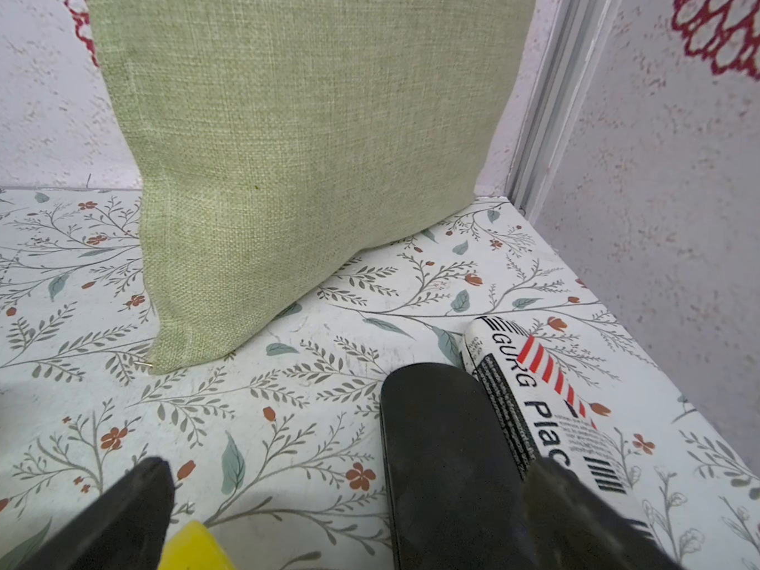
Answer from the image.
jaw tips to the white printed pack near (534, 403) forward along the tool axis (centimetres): 9.1
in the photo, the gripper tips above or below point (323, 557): above
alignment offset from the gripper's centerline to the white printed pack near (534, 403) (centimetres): right: 10.2 and down: 6.6
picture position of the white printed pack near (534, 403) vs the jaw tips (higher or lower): higher
